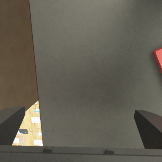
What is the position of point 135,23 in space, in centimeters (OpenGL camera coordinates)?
(5.7, 6.0, -14.0)

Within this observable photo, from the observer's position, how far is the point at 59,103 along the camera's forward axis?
0.178 meters

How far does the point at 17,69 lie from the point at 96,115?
2.080 feet

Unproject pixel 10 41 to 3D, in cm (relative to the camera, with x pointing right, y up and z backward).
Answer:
(-32.6, 18.3, -64.3)

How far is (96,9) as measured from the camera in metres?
0.142

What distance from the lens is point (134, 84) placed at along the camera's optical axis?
0.156m

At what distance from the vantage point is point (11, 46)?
646 millimetres

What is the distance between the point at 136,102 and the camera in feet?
0.530

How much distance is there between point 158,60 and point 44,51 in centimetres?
12.6

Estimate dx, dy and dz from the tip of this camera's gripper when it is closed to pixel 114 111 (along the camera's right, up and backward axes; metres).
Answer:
(0.043, -0.009, -0.036)

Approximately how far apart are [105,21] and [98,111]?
105 mm

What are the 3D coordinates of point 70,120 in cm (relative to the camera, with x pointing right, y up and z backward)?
(-1.4, -5.3, -18.2)

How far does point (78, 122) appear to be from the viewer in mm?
181

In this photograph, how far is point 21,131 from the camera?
1.315m

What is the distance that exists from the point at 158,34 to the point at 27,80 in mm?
766

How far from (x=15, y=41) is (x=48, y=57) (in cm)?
60.9

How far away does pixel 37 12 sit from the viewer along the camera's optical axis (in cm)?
15.2

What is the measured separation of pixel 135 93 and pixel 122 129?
51 millimetres

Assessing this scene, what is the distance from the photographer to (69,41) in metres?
0.155
